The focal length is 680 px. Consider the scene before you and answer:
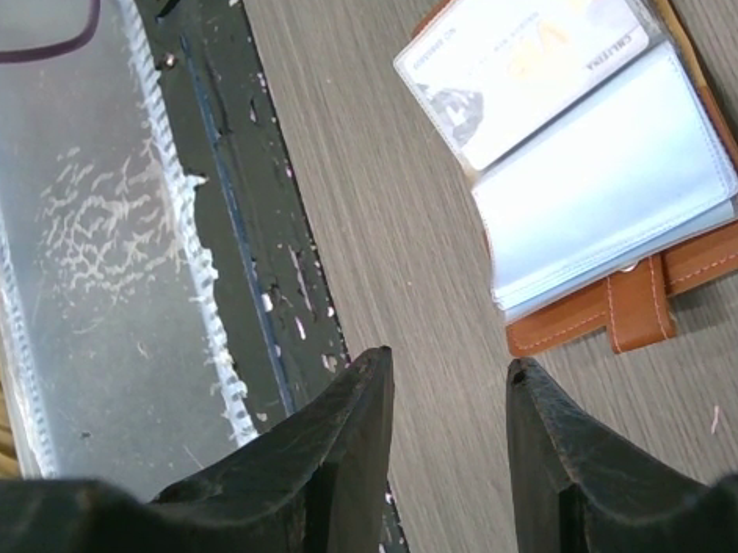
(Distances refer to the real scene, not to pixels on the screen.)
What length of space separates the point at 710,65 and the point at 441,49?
97mm

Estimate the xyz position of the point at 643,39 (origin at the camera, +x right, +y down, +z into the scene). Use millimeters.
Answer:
(91, -78, 215)

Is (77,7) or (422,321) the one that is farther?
(77,7)

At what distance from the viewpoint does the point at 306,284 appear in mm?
383

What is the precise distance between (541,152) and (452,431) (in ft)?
0.446

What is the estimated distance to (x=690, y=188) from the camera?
0.659 ft

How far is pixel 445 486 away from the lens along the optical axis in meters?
0.315

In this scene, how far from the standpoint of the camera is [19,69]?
0.681 metres

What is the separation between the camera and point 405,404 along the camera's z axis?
33.1 centimetres

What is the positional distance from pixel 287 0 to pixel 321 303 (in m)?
0.164

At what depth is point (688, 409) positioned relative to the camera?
8.80 inches

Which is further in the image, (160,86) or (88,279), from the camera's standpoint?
(88,279)

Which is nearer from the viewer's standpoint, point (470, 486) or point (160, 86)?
point (470, 486)

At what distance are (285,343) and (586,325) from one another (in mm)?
211

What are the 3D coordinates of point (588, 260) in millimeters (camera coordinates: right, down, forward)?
(74, -5, 222)

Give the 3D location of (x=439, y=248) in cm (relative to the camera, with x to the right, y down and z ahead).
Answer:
(3.3, -1.3, 30.7)

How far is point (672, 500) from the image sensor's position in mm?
69

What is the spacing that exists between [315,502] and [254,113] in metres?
0.361

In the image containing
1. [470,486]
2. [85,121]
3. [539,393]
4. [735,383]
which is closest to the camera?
[539,393]

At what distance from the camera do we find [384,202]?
1.088 feet

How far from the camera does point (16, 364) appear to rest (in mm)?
758

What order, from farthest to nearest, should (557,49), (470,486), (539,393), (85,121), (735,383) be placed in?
(85,121)
(470,486)
(557,49)
(735,383)
(539,393)

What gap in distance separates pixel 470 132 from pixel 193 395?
0.987 ft
